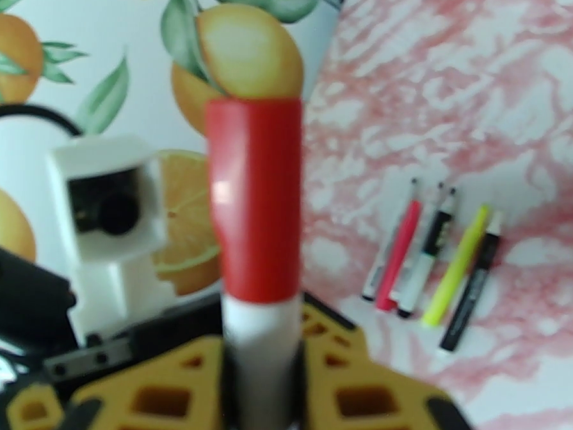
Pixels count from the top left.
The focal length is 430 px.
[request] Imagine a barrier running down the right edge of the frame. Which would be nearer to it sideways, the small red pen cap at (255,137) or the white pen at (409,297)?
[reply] the white pen
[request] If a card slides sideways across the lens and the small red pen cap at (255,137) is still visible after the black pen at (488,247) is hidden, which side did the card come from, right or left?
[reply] right
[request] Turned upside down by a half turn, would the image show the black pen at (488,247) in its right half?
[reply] no
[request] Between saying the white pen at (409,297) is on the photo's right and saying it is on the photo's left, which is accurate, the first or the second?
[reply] the first
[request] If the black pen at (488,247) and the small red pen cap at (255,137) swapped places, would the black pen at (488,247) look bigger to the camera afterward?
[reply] yes
